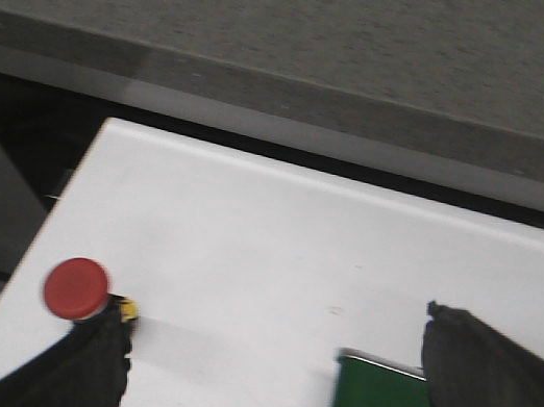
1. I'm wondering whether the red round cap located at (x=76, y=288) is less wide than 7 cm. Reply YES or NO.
YES
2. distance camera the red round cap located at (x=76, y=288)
29.3 cm
